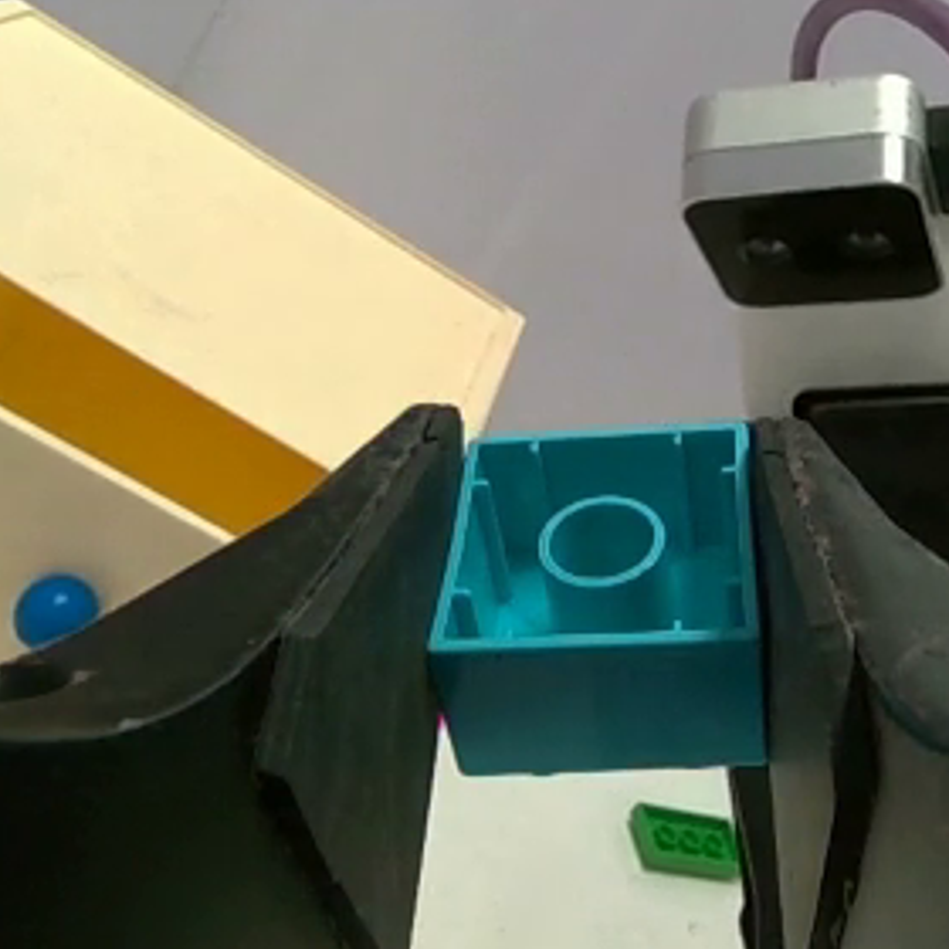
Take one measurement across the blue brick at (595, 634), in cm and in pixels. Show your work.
Actual size ≈ 3.4 cm
Edge pixels: (587, 434), (601, 769)
Apparent size = √((601 − 587)² + (769 − 434)²) = 335 px
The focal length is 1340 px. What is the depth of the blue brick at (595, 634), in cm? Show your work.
Distance from the camera = focal length × actual size / apparent size = 1340 × 3.4 / 335 = 13.6 cm
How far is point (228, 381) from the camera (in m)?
0.37
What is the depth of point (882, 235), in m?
0.23
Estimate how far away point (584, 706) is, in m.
0.13
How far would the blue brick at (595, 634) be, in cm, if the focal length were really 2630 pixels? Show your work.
Distance from the camera = focal length × actual size / apparent size = 2630 × 3.4 / 335 = 26.7 cm
